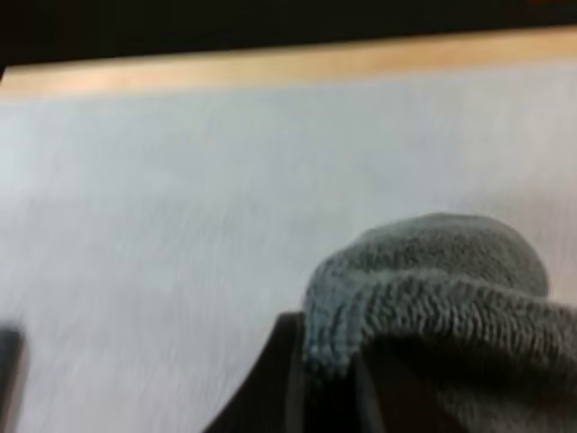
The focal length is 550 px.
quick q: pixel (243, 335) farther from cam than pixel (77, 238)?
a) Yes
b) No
b
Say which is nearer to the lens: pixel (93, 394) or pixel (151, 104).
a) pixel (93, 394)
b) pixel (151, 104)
a
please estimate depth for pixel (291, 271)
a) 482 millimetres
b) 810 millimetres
a
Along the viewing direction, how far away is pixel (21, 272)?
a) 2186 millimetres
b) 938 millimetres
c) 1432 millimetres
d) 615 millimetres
d
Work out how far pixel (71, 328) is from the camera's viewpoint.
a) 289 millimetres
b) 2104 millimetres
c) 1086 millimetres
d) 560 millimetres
d
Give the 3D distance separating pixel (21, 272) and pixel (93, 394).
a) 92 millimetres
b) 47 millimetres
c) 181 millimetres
c
